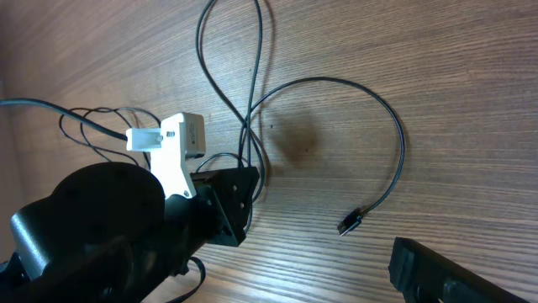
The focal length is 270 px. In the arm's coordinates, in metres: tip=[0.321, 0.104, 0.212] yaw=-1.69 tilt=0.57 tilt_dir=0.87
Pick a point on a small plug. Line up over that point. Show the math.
Small plug: pixel (351, 221)
Spot straight below the gripper: (367, 160)
Gap right in the picture ≈ -0.013 m
Gap up in the picture ≈ -0.070 m
Picture right, in the arm's axes = (cos(yaw), sin(yaw)) = (cos(-1.69), sin(-1.69)) = (-0.119, -0.993)
Picture up, in the arm's axes = (-sin(yaw), cos(yaw)) = (0.993, -0.119)
Move = gap right * picture right + gap up * picture up = -0.013 * (-0.119, -0.993) + (-0.070) * (0.993, -0.119) = (-0.068, 0.021) m
Goal = tip + move = (0.321, 0.104) + (-0.068, 0.021) = (0.253, 0.125) m
Distance to move = sqrt((-0.068)^2 + 0.021^2) = 0.071 m
Already lined up (within 0.02 m)? 0.071 >= 0.02, so no
